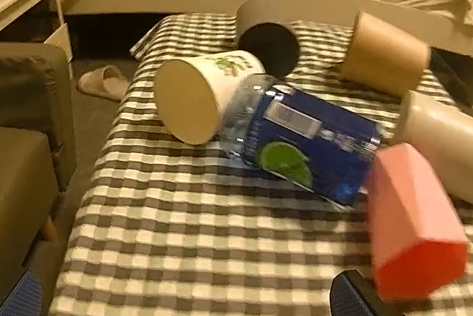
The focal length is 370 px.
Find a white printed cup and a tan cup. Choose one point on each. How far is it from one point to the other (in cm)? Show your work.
White printed cup: pixel (205, 95), depth: about 26.5 cm
Tan cup: pixel (384, 54), depth: about 32.7 cm
Gap in the image plane: about 20.5 cm
Depth gap = 32.7 - 26.5 = 6.2 cm
Distance = sqrt(gap in the image plane^2 + depth gap^2) = sqrt(20.5^2 + 6.2^2) = 21.4 cm
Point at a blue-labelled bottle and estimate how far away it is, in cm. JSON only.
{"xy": [301, 137], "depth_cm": 22.7}
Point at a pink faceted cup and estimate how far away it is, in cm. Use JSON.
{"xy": [414, 222], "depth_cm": 17.3}
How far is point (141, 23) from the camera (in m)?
1.583
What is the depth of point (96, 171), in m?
0.285
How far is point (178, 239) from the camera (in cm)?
23.8
